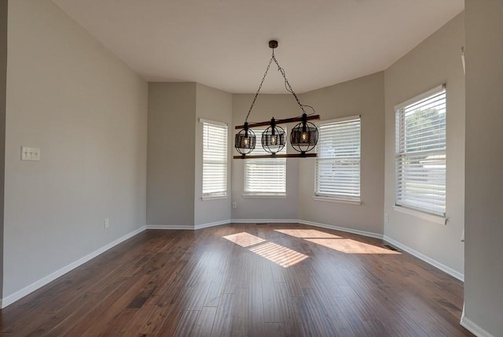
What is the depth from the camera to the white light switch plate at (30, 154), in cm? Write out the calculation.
Edge pixels: (21, 153), (40, 153)
Physical size across the view ≈ 17.4 cm
Size in pixels = 40 - 21 = 19 px
Focal length ≈ 260 px
Depth = focal length * physical size / size in pixels = 260 * 17.4 / 19 = 238.1 cm
